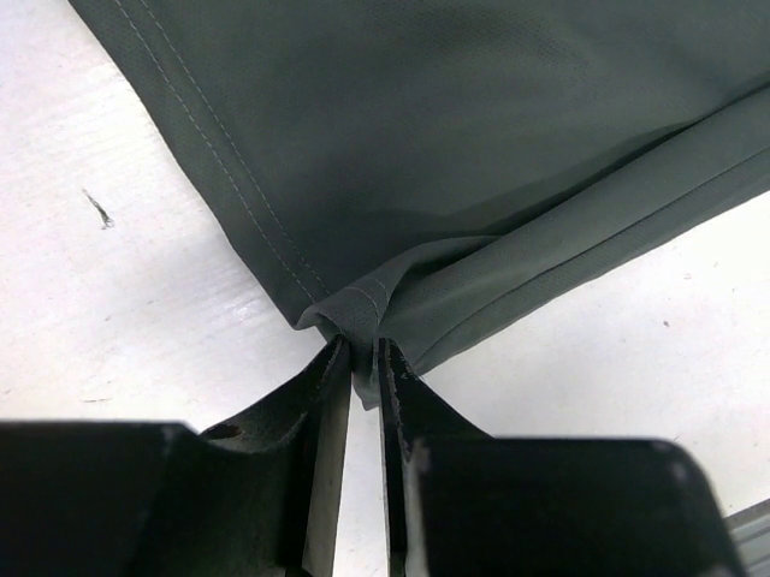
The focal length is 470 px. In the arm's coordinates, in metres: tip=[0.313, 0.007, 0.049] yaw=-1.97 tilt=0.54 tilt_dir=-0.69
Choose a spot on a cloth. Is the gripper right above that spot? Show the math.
Cloth: at (418, 168)
Where the gripper would land: (362, 341)
Offset right in the picture ≈ 0.024 m
Offset up in the picture ≈ 0.050 m
Picture right, in the arm's axes = (cos(yaw), sin(yaw)) = (cos(-1.97), sin(-1.97)) = (-0.389, -0.921)
Picture up, in the arm's axes = (-sin(yaw), cos(yaw)) = (0.921, -0.389)
Move = offset right × picture right + offset up × picture up = 0.024 × (-0.389, -0.921) + 0.050 × (0.921, -0.389) = (0.037, -0.042) m
Goal = tip + move = (0.313, 0.007) + (0.037, -0.042) = (0.350, -0.035) m
Length of the move = √(0.037² + (-0.042)²) = 0.056 m
Lined up (within 0.02 m)? 0.056 ≥ 0.02, so no
